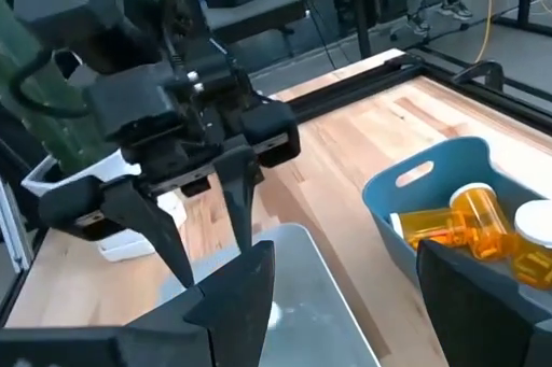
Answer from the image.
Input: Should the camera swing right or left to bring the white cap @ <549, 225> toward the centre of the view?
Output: right
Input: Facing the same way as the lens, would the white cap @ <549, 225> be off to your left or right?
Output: right
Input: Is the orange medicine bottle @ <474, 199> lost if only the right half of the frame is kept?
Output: no
